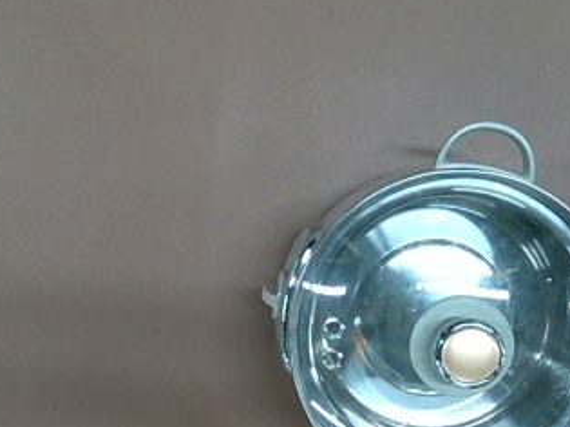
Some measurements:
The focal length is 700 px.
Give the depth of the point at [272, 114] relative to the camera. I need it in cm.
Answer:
63.0 centimeters.
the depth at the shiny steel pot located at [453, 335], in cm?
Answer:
Estimated at 44.3 centimeters.
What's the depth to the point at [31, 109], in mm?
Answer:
Looks like 640 millimeters.
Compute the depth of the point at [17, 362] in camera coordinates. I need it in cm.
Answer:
About 64.0 centimeters.
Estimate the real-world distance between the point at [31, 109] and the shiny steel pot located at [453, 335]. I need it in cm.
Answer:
roughly 42.3 centimeters
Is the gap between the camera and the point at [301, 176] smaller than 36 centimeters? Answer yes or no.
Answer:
no
